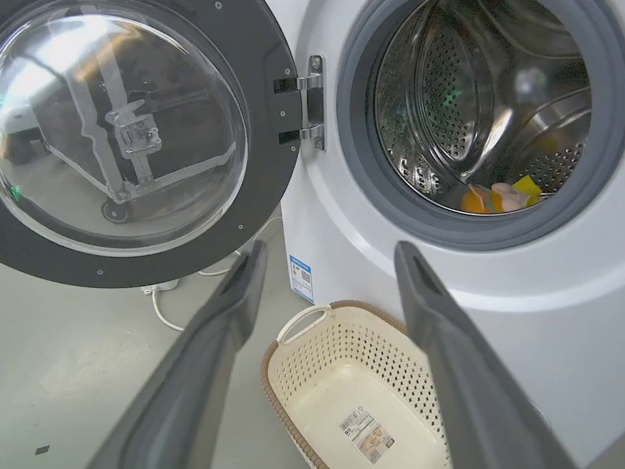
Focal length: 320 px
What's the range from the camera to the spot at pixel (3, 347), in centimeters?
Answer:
73.5 cm
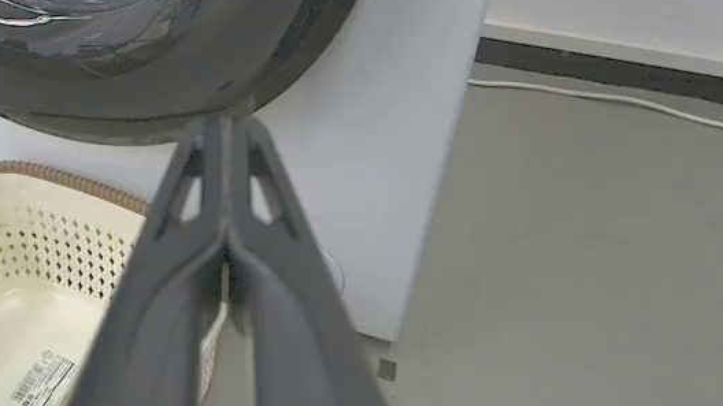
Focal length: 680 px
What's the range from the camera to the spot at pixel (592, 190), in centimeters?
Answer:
89.5 cm
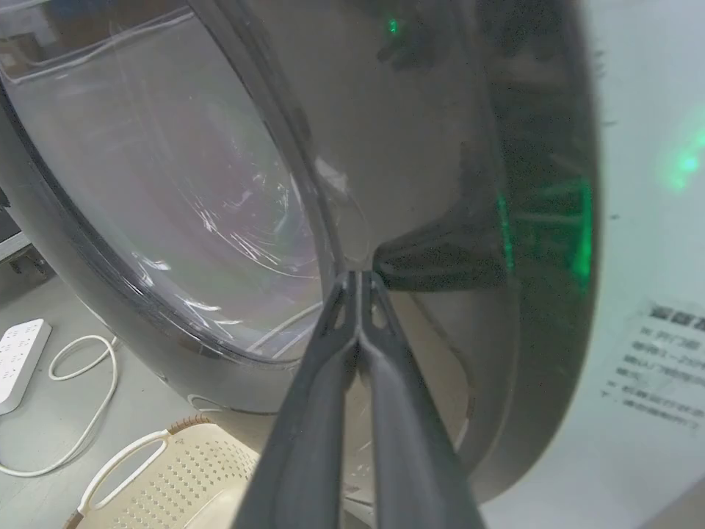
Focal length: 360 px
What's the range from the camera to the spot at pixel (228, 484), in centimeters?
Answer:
52.3 cm
